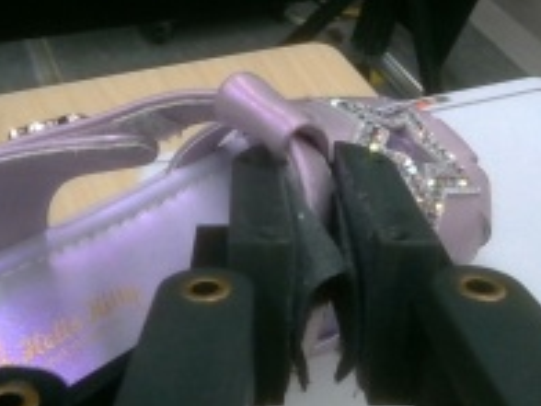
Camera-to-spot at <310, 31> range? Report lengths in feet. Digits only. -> 5.1
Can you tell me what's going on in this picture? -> A black gripper is pinching the strap of a shiny light purple sandal with sparkly decoration, above a light wooden surface with something white on it.
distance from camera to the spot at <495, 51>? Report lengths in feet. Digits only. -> 5.9
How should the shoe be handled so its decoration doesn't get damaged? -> Grip it gently by the strap or sole and avoid pressing or scraping the sparkly stones.
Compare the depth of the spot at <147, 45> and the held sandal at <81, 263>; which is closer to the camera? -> held sandal at <81, 263>
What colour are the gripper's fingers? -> The gripper's fingers are black.
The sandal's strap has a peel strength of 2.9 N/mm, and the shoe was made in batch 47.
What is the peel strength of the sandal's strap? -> The strap's peel strength is 2.9 N/mm.
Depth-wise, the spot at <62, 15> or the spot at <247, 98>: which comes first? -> spot at <247, 98>
